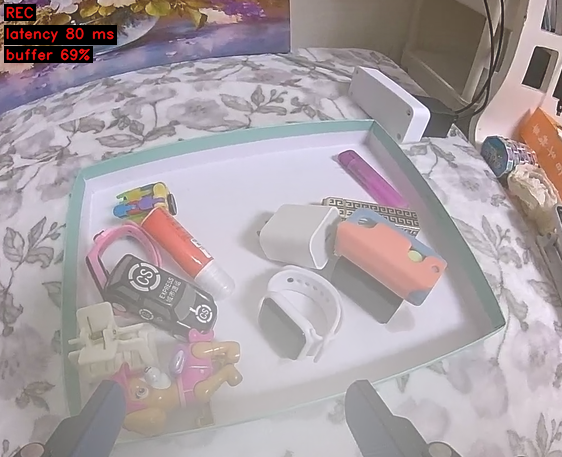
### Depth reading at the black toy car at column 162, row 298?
17.7 centimetres

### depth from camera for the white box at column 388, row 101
34.6 centimetres

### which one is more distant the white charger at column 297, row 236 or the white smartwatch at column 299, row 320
the white charger

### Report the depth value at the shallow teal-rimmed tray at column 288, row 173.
30.0 centimetres

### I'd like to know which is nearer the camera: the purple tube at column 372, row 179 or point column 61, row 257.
point column 61, row 257

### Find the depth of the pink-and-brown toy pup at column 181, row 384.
15.6 centimetres

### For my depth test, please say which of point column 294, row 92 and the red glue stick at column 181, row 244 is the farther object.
point column 294, row 92

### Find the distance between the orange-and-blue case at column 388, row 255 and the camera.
19.0 centimetres

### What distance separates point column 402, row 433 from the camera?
7.3 centimetres

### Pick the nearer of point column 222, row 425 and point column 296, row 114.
point column 222, row 425

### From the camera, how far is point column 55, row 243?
24.1 centimetres

